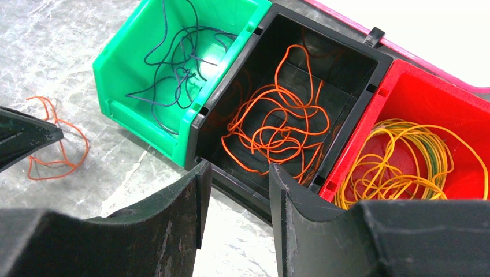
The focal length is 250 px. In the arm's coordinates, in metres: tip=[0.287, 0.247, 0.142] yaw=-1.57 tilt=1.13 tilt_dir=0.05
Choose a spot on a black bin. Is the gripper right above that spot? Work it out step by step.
Black bin: pixel (348, 63)
Spot straight below the gripper: (257, 183)
Offset right in the image ≈ 0.091 m
Offset up in the image ≈ 0.108 m
Image right, in the arm's axes = (cos(yaw), sin(yaw)) = (cos(-1.57), sin(-1.57)) = (0.001, -1.000)
Image up, in the arm's axes = (-sin(yaw), cos(yaw)) = (1.000, 0.001)
Move = offset right × image right + offset up × image up = 0.091 × (0.001, -1.000) + 0.108 × (1.000, 0.001) = (0.108, -0.091) m
Target = tip + move = (0.287, 0.247) + (0.108, -0.091) = (0.395, 0.156) m
Distance to move = √(0.108² + (-0.091)²) = 0.141 m
Lined up (within 0.02 m)? 0.141 ≥ 0.02, so no
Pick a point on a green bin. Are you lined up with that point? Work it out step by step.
Green bin: pixel (123, 73)
Spot straight below the gripper: (257, 183)
Offset right in the image ≈ -0.140 m
Offset up in the image ≈ 0.114 m
Image right, in the arm's axes = (cos(yaw), sin(yaw)) = (cos(-1.57), sin(-1.57)) = (0.001, -1.000)
Image up, in the arm's axes = (-sin(yaw), cos(yaw)) = (1.000, 0.001)
Move = offset right × image right + offset up × image up = -0.140 × (0.001, -1.000) + 0.114 × (1.000, 0.001) = (0.114, 0.140) m
Target = tip + move = (0.287, 0.247) + (0.114, 0.140) = (0.401, 0.387) m
Distance to move = √(0.114² + 0.140²) = 0.181 m
Lined up (within 0.02 m)? 0.181 ≥ 0.02, so no
